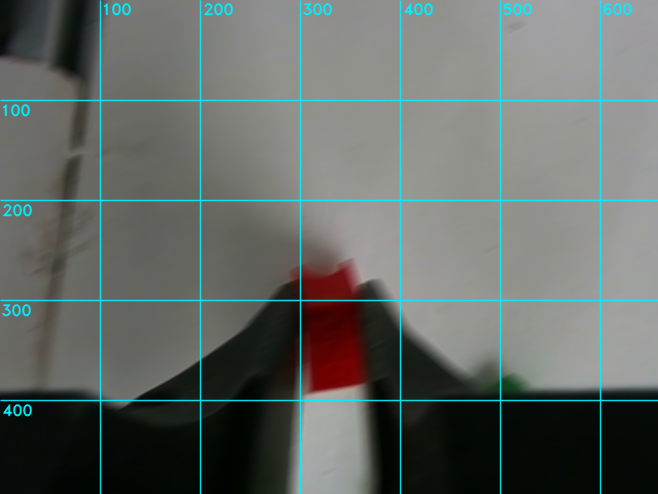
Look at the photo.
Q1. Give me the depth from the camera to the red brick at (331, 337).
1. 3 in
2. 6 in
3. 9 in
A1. 2

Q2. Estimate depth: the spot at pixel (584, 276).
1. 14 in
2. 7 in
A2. 2

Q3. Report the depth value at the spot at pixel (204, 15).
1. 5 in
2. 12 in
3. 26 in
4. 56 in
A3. 1

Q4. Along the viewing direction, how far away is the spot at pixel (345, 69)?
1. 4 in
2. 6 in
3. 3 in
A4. 2

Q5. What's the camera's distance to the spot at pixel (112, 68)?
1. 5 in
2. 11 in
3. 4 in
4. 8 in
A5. 1

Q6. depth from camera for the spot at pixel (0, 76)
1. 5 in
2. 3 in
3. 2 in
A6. 1

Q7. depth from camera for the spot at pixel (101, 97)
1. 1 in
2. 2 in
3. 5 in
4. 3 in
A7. 3

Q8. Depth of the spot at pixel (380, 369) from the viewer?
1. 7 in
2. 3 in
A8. 2

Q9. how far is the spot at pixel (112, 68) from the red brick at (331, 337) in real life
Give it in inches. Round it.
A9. 3 in

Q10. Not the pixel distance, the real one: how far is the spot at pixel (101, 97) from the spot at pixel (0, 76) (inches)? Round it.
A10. 1 in

